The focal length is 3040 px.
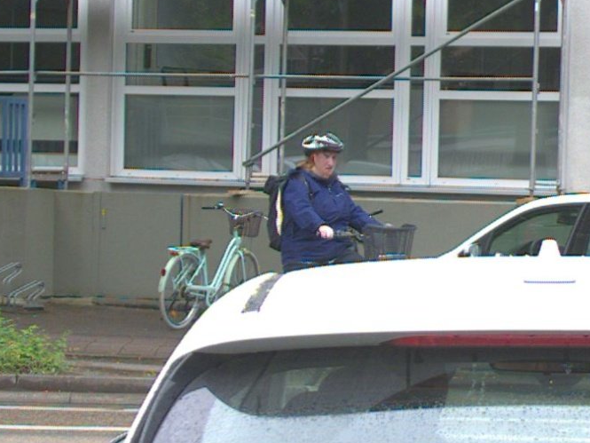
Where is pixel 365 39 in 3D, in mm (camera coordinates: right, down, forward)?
(733, -1858, 31220)

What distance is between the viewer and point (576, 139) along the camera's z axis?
30395 mm

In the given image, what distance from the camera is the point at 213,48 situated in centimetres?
3383

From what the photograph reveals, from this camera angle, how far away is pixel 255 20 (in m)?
34.8

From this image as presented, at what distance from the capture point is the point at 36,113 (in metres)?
31.2

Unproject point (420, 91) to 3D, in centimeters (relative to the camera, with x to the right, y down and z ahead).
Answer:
(128, -131, 3098)

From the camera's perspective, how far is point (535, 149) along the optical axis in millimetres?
30516

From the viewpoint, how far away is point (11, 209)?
31.2m

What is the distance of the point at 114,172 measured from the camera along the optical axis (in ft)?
107

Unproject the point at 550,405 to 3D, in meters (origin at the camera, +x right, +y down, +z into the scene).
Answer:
(0.38, 0.27, 4.47)

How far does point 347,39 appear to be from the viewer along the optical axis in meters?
31.3

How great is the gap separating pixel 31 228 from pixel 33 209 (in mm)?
190

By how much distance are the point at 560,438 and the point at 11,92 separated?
2920 centimetres

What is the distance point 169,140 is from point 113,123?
617 millimetres

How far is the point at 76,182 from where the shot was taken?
32.7 meters
